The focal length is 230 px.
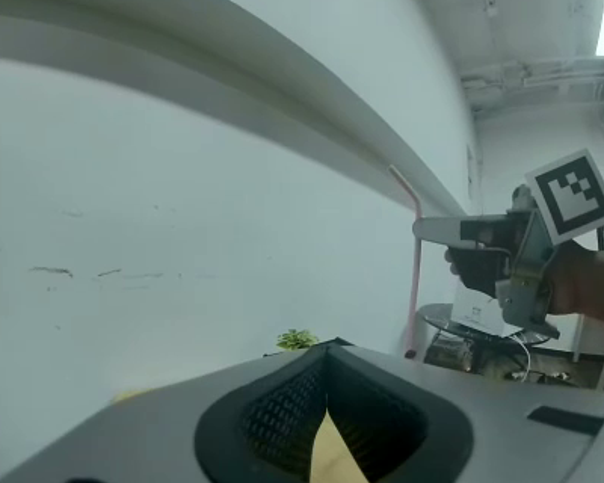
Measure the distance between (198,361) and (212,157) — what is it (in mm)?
452

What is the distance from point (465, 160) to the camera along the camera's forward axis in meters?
1.699

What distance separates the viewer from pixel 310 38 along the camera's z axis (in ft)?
1.306

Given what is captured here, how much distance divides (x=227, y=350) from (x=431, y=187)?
133.0 cm

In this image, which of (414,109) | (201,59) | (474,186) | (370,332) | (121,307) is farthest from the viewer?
(474,186)

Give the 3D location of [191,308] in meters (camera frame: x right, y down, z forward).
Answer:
(-0.236, 0.142, 0.452)

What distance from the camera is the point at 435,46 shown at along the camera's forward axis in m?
1.173

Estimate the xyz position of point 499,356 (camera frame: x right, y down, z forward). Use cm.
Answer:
(192.0, 115.8, 164.4)

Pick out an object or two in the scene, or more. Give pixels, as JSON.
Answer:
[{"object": "straw", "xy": [417, 264]}]

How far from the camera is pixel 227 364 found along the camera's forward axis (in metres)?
0.511

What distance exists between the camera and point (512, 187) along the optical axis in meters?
2.073

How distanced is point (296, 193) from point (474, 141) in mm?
2926

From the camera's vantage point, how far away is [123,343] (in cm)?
35.8

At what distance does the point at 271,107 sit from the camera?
54.3 cm

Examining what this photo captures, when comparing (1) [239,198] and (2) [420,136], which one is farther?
(2) [420,136]

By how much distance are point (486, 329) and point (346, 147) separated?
100.1 centimetres

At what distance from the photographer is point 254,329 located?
22.08 inches

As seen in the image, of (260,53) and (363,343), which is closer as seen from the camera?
(260,53)
